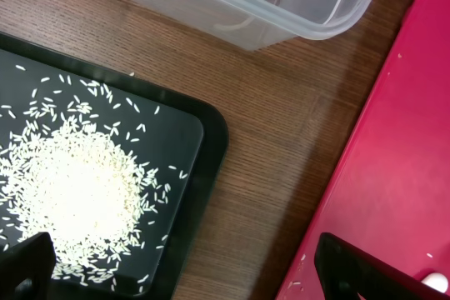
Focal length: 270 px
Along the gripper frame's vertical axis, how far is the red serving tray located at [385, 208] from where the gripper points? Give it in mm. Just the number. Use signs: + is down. 81
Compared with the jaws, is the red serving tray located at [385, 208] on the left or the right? right
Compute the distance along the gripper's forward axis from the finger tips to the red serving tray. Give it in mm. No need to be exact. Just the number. 124
